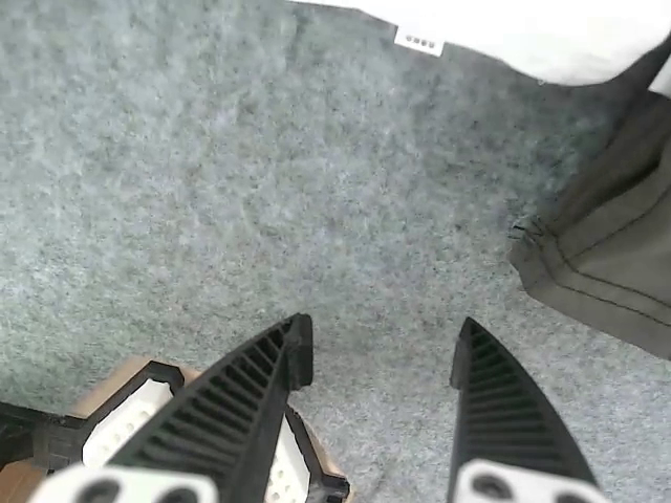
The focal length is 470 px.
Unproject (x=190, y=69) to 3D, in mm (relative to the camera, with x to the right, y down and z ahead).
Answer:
(-51, -60, 155)

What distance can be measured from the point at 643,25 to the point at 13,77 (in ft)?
0.647

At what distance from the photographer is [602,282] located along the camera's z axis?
15.1 cm

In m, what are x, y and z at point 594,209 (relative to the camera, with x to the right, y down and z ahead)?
(0.076, -0.013, 0.144)

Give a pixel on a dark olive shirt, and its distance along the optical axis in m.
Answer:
(608, 253), 0.140 m

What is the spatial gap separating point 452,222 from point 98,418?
0.194 metres

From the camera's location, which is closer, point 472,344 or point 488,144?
point 472,344

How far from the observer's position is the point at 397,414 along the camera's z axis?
226 millimetres

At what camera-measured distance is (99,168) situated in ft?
0.566

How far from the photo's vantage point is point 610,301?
0.509 ft

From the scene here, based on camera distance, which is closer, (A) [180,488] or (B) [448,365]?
(A) [180,488]

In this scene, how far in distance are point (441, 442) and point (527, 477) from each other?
0.170m

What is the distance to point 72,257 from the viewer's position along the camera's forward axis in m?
0.192

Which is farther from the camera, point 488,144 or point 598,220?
point 488,144

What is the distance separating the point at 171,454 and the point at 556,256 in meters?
0.120

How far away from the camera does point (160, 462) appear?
7.9cm

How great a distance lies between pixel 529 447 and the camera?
0.277 feet

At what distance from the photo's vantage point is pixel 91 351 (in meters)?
0.215
